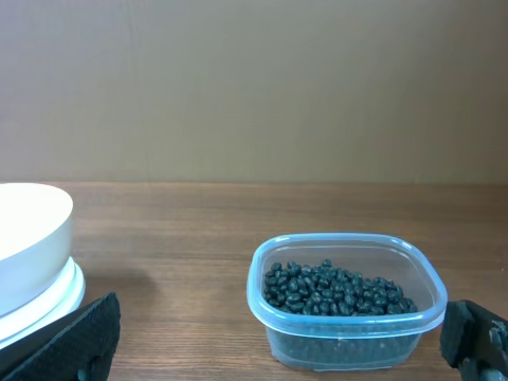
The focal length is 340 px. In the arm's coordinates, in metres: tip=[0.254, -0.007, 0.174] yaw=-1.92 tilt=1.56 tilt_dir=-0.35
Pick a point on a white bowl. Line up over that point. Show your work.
White bowl: at (11, 217)
Spot straight below the gripper: below the picture
Offset right in the picture ≈ -0.294 m
Offset up in the picture ≈ 0.243 m
Picture right, in the arm's axes = (cos(yaw), sin(yaw)) = (cos(-1.92), sin(-1.92)) = (-0.342, -0.940)
Picture up, in the arm's axes = (-sin(yaw), cos(yaw)) = (0.940, -0.342)
Move = offset right * picture right + offset up * picture up = -0.294 * (-0.342, -0.940) + 0.243 * (0.940, -0.342) = (0.329, 0.193) m
Target = tip + move = (0.254, -0.007) + (0.329, 0.193) = (0.583, 0.186) m
Length of the move = sqrt(0.329^2 + 0.193^2) = 0.381 m
Lined up already (within 0.02 m)? 0.381 >= 0.02, so no
